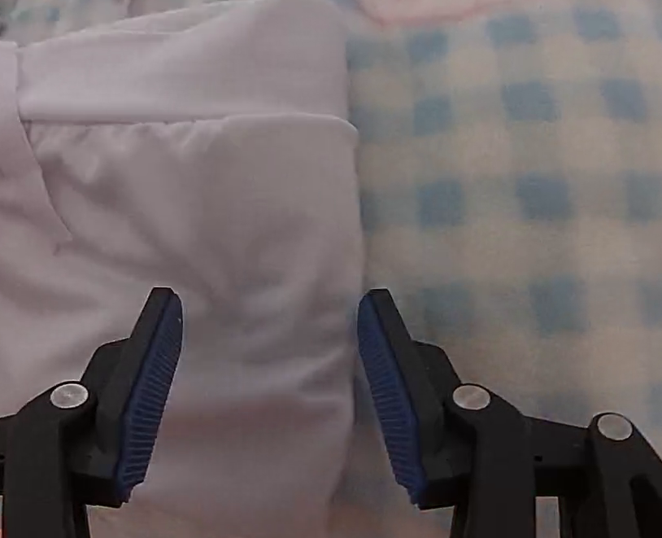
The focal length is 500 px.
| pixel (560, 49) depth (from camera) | 5.4 in |
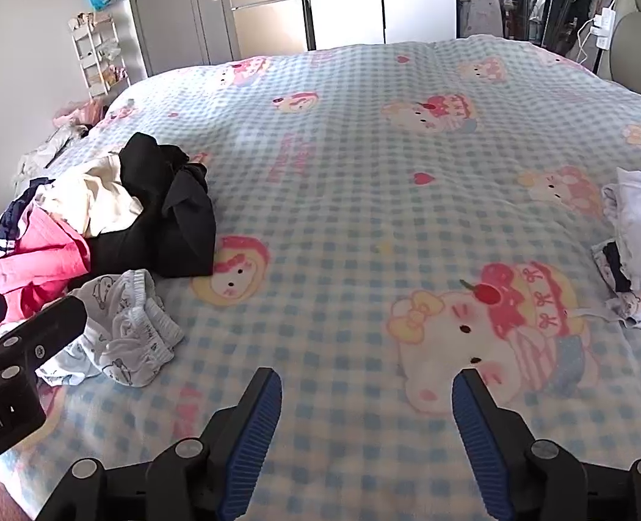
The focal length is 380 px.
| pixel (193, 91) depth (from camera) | 43.5 in |
